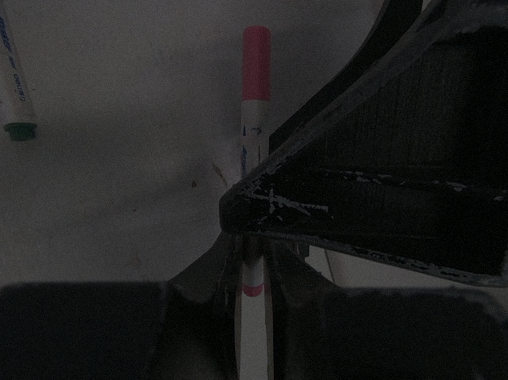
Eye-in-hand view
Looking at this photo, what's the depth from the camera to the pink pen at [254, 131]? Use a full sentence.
From the viewpoint of this photo, the pink pen at [254, 131] is 13.4cm away.

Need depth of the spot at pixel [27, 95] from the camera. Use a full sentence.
The photo places the spot at pixel [27, 95] at a depth of 14.7cm.

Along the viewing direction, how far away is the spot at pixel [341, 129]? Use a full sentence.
Looking through the camera, the spot at pixel [341, 129] is about 8.4cm away.

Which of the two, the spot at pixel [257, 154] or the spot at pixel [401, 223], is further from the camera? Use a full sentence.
Between the spot at pixel [257, 154] and the spot at pixel [401, 223], the one lying at greater depth is the spot at pixel [257, 154].

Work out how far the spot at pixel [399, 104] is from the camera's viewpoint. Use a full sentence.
The distance between the lens and the spot at pixel [399, 104] is 7.9cm.

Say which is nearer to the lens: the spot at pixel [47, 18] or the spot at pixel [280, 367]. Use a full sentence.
When the spot at pixel [47, 18] and the spot at pixel [280, 367] are compared by distance to the camera, the closer is the spot at pixel [280, 367].

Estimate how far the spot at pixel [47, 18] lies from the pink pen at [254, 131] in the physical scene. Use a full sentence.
Measured in 3D, the distance from the pink pen at [254, 131] to the spot at pixel [47, 18] is 11.8cm.

